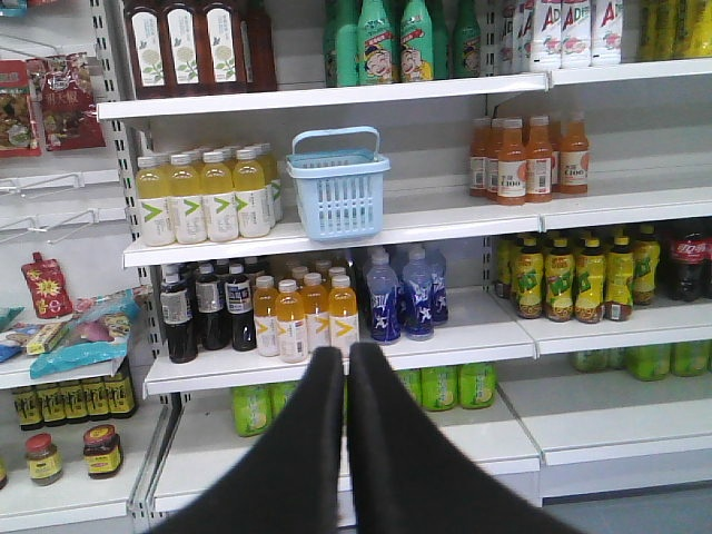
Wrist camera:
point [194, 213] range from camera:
1.12 m
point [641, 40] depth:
1.40 m
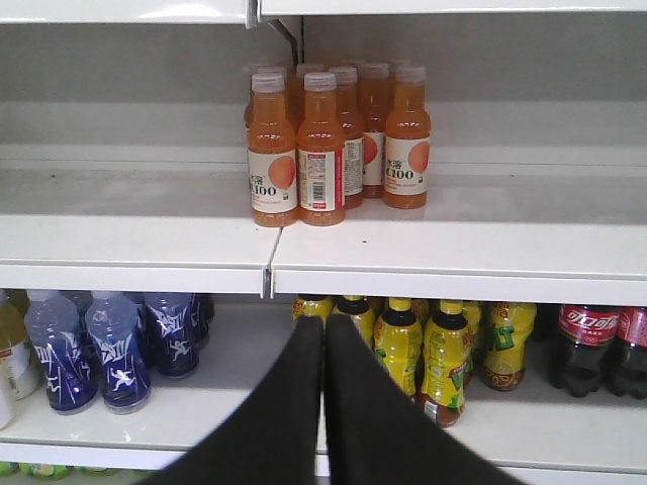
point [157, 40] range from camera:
0.81 m
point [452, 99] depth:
0.82 m
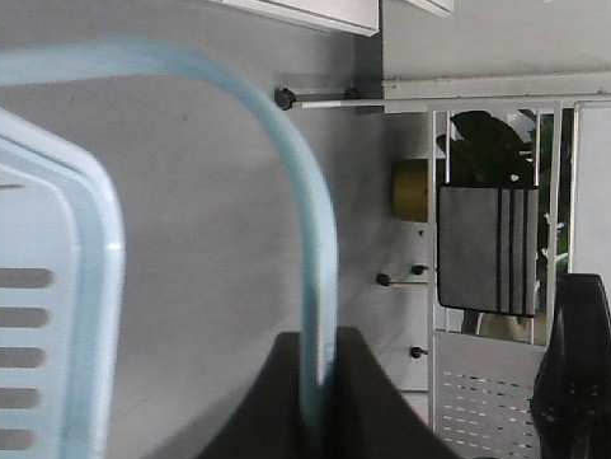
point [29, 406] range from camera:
0.28 m
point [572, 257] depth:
1.81 m
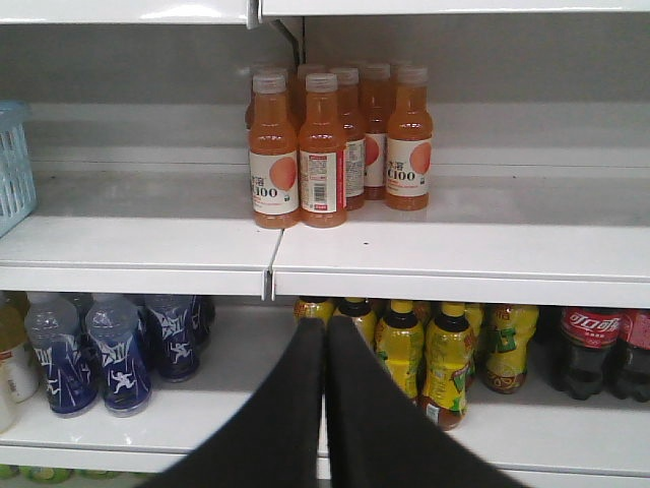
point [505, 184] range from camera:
0.82 m
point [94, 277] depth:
0.59 m
